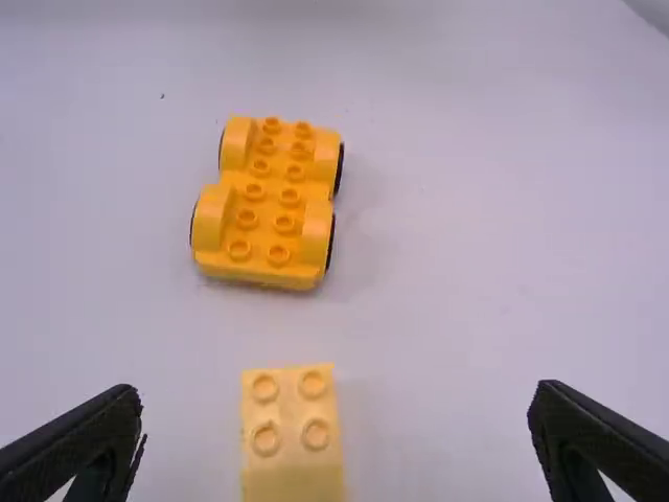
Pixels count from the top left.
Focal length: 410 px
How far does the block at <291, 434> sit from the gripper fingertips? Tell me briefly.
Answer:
My estimate: 1.8 in.
